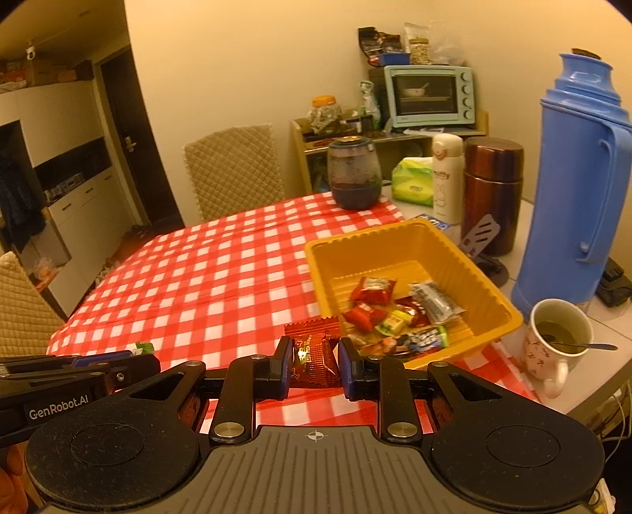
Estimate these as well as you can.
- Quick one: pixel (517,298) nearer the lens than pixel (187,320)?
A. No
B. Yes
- B.
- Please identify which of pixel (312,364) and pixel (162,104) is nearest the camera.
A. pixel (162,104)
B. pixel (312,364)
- B.
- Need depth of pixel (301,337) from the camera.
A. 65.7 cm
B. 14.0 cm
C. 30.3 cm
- B.
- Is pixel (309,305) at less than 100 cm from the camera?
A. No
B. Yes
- B.
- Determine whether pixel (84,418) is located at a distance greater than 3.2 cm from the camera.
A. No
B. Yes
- B.
